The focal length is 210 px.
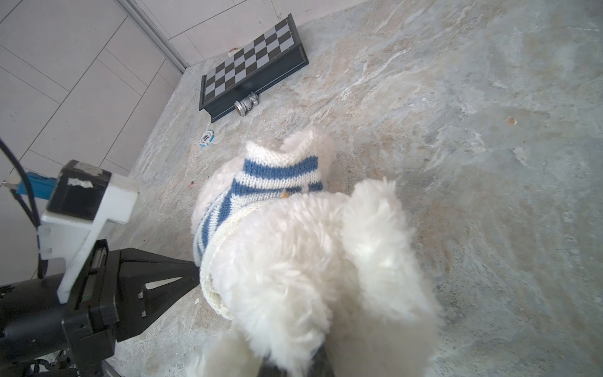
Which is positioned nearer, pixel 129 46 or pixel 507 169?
pixel 507 169

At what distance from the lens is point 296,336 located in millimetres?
69

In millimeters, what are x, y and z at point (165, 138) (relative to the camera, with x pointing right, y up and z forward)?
(-337, 163, 571)

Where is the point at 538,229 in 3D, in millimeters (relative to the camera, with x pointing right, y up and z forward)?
(217, -21, 186)

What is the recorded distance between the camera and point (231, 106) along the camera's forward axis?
47.4 cm

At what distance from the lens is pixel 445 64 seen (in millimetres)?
288

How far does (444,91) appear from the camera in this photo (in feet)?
0.90

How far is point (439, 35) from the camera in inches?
12.29

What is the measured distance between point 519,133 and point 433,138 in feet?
0.24

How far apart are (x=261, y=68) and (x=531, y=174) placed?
1.390ft

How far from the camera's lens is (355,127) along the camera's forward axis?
0.31 m

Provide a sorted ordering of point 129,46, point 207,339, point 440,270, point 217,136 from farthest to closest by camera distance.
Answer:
point 129,46 > point 217,136 > point 207,339 > point 440,270

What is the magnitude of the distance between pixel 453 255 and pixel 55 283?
13.45 inches

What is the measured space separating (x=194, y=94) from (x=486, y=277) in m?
0.70

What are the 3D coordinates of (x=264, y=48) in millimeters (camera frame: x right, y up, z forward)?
(-54, 303, 445)

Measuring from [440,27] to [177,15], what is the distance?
2.133ft

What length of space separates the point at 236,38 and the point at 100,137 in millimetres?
454

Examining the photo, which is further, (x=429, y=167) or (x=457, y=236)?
(x=429, y=167)

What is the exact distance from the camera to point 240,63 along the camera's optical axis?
0.47 m

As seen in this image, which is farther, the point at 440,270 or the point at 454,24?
the point at 454,24

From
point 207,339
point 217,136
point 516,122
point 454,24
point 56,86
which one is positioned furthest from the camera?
point 56,86

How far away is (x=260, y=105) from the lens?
0.44 m

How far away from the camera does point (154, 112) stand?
687 millimetres
